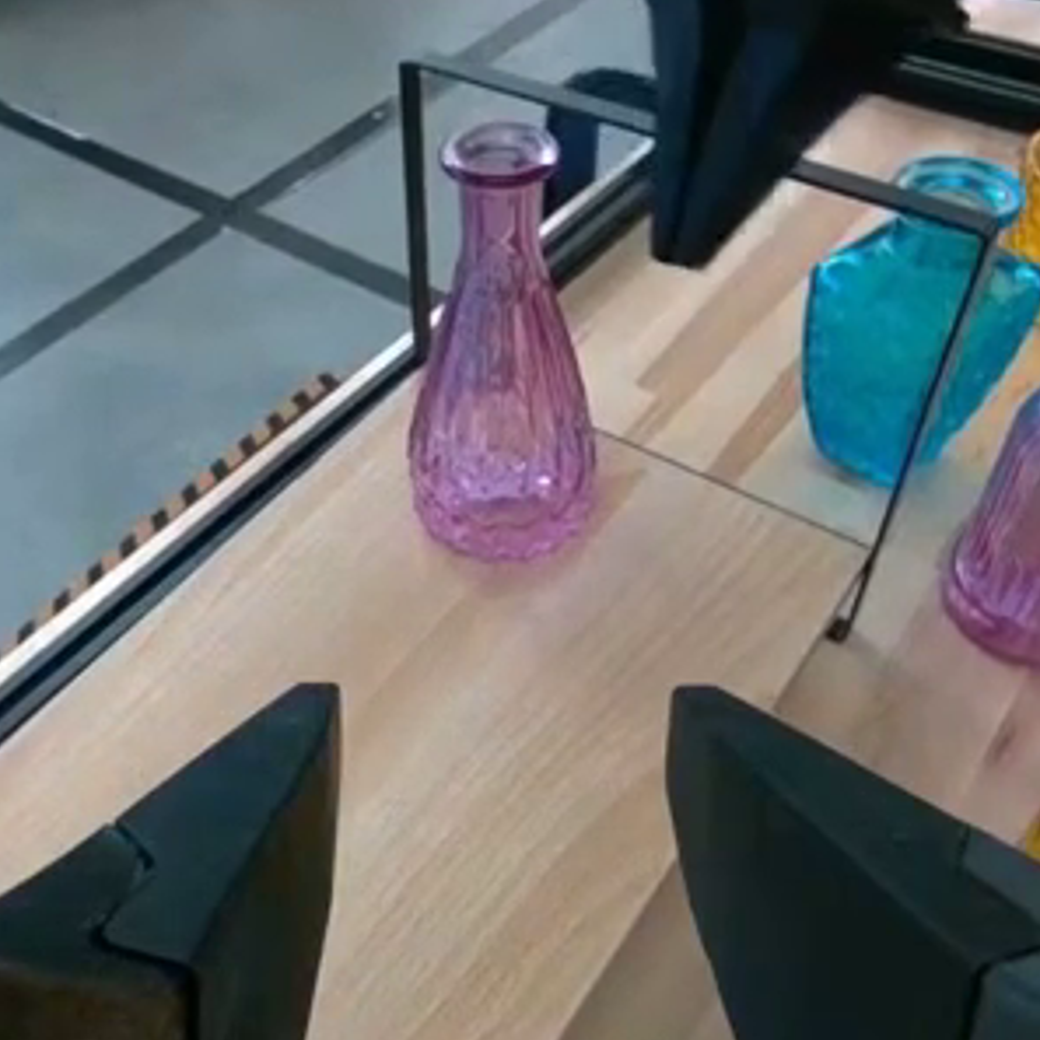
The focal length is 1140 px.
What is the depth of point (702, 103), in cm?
26.5
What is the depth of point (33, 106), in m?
2.615
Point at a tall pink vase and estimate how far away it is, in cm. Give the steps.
Location: (495, 372)
Opposite edges: (502, 124), (502, 562)
Span in the image = 562 − 124 = 438 px
True span ≈ 15.0 cm
Depth = focal length × true span ÷ span in the image = 1140 × 15.0 ÷ 438 = 39.0 cm
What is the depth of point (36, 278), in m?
2.132
